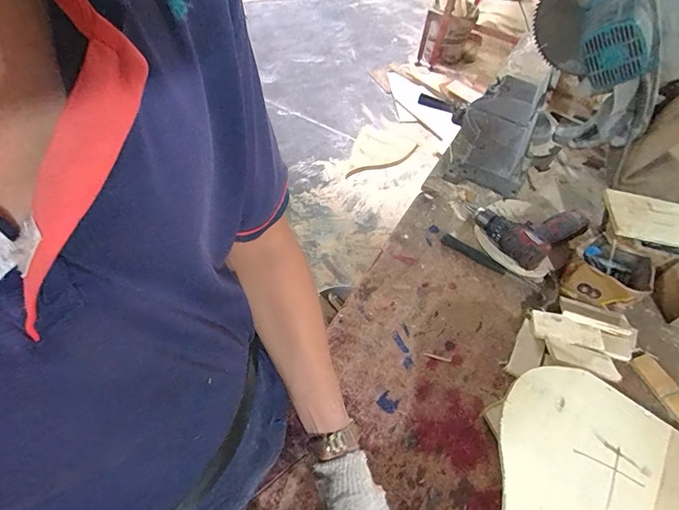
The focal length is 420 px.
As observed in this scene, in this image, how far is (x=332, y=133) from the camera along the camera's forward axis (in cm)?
213.2

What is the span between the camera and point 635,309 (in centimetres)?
74.9

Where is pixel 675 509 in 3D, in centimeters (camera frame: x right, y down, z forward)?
(35.8, 27.0, 44.6)

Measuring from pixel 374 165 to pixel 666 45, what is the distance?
52.05 inches

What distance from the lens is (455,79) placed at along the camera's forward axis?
96.01 inches

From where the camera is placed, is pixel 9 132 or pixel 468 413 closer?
pixel 9 132

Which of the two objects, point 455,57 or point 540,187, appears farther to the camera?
point 455,57

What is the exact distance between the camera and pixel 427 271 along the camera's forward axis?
77.9 cm

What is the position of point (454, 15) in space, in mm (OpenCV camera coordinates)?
(650, -1356, 2367)

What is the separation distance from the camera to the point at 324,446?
1.434 ft

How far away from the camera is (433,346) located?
2.227ft

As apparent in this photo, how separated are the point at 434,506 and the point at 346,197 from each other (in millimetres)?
1467

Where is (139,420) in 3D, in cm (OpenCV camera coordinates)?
(-13.0, 10.8, 27.3)

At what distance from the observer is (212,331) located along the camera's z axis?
33.3 centimetres

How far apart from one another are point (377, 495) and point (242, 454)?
143 millimetres

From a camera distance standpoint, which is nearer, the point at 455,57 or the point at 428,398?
the point at 428,398

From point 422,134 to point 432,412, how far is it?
1.796 meters

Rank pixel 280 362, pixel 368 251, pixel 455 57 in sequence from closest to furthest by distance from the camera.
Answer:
1. pixel 280 362
2. pixel 368 251
3. pixel 455 57

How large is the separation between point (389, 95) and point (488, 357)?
76.93 inches

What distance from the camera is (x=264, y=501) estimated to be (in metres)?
0.525

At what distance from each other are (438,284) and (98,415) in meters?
0.608

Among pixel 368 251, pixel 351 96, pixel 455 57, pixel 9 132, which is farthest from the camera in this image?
pixel 455 57

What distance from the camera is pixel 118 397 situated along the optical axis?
25.1cm
